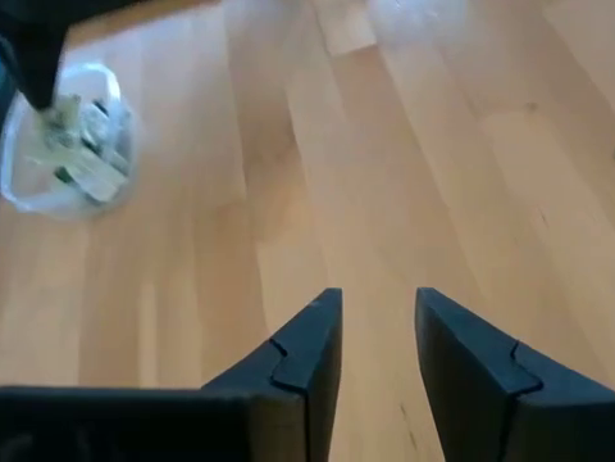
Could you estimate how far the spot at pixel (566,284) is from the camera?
~247 mm
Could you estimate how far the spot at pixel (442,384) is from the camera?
~80 mm
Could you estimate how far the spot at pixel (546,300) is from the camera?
~246 mm
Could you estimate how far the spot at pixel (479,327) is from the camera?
~77 mm
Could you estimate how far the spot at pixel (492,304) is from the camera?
~253 mm
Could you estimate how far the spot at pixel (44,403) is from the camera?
~35 mm
